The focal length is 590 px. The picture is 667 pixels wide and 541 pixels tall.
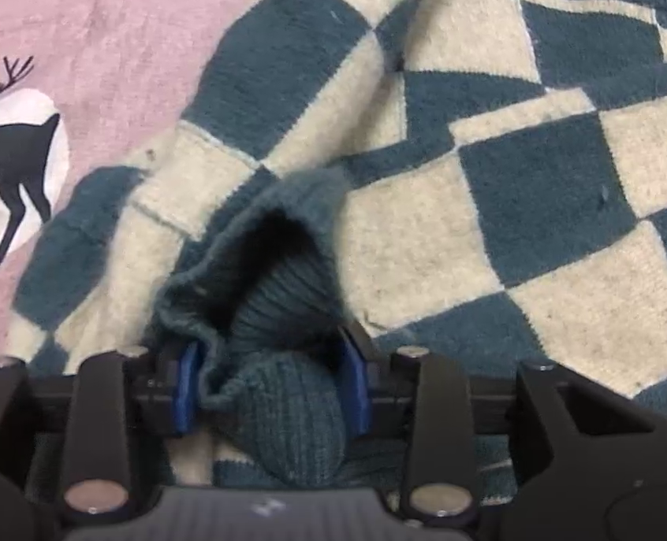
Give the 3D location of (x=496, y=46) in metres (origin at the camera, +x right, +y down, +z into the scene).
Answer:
(0.065, -0.085, 0.215)

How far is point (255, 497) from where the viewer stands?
6.8 cm

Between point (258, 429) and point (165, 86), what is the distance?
0.465 feet

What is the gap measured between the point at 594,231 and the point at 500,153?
4.1 centimetres

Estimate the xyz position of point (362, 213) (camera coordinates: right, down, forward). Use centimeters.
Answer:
(0.9, -1.7, 18.2)

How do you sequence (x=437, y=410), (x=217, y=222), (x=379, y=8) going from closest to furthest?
(x=437, y=410) < (x=217, y=222) < (x=379, y=8)

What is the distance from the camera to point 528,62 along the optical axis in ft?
0.700

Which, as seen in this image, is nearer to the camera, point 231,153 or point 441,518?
point 441,518

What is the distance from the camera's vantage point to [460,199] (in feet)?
0.604

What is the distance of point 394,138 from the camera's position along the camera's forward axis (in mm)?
192

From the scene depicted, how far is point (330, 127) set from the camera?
0.562 feet

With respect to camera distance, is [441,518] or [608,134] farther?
[608,134]

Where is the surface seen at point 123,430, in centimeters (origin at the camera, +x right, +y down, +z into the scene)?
(-2.8, 2.3, 7.7)

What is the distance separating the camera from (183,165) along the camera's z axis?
15.7 cm

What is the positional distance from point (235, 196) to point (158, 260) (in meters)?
0.027

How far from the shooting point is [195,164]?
0.157 m

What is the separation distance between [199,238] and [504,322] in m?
0.090

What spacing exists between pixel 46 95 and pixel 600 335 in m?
0.224

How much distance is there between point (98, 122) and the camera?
212 mm

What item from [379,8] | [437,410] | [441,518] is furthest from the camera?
[379,8]

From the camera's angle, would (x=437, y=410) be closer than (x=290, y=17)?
Yes

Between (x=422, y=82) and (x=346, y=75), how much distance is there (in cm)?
5.1

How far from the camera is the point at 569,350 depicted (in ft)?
0.551
